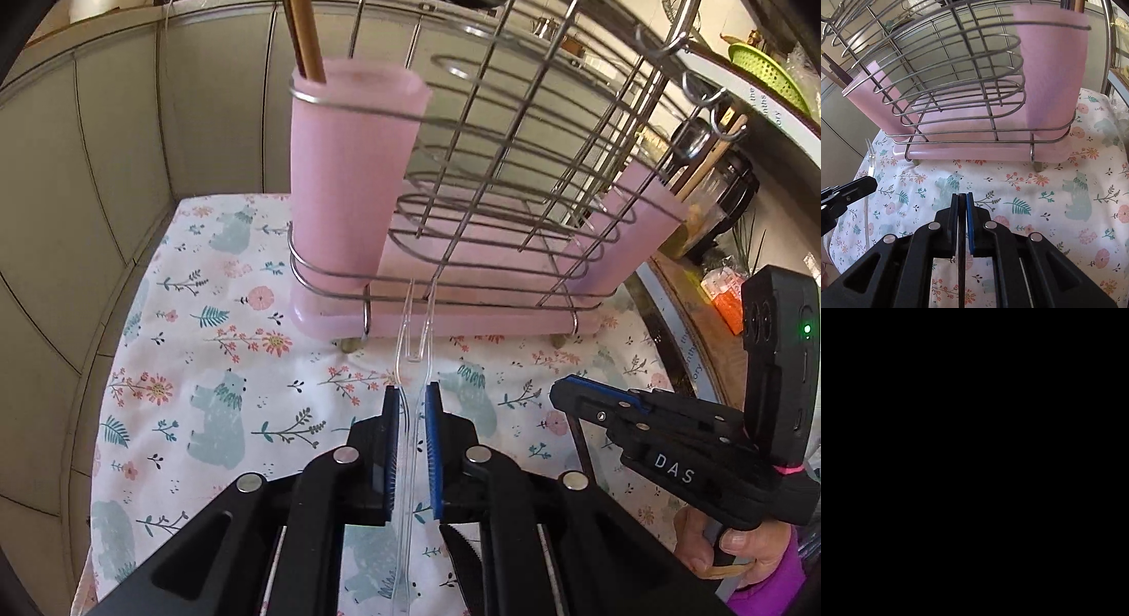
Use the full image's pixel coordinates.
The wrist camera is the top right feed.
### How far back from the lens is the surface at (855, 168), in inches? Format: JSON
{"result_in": 24.5}

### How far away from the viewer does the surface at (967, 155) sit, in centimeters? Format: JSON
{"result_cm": 17.7}

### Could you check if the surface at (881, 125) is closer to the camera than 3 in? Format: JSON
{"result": false}

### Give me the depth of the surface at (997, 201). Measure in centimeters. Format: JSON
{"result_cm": 16.1}

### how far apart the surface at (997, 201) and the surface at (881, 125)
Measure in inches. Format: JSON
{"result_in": 7.5}

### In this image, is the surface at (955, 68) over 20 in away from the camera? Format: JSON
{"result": true}

